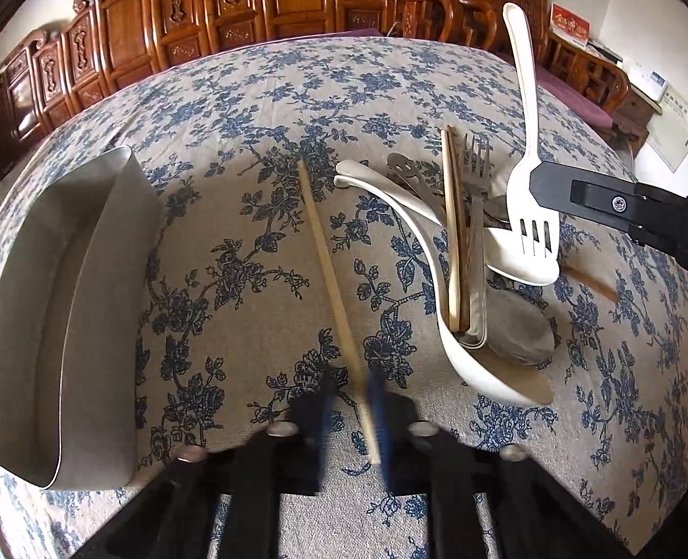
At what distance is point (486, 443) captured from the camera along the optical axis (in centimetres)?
11.0

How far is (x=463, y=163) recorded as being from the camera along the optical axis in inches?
8.22

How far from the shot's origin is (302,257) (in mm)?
163

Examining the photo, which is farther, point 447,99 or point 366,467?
point 447,99

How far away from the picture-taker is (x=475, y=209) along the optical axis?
17.0 cm

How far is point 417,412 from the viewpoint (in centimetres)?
8.7

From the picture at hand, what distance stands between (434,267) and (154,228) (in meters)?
0.180

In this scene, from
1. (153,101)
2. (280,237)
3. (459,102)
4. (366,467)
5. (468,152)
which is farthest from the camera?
(153,101)

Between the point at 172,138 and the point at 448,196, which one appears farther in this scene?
the point at 172,138

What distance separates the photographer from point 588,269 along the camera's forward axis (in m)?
0.162

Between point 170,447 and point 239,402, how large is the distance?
46 mm

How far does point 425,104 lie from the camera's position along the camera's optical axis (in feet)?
0.879

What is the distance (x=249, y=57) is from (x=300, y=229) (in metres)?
0.436

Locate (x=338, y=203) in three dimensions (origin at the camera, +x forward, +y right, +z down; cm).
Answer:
(18.4, -0.4, -4.8)

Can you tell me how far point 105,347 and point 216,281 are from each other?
7.3cm

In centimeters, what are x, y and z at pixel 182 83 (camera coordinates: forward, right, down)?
(34.4, -25.9, -31.7)

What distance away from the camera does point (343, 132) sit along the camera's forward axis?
0.230m

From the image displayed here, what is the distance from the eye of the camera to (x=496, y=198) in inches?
7.41

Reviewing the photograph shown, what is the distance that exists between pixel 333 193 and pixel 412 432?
6.06 inches

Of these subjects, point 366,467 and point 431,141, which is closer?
point 366,467

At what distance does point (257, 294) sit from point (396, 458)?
11.0 centimetres

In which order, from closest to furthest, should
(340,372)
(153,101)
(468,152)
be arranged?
1. (340,372)
2. (468,152)
3. (153,101)

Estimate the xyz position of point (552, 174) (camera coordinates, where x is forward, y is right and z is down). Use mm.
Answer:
(88, 79, -42)
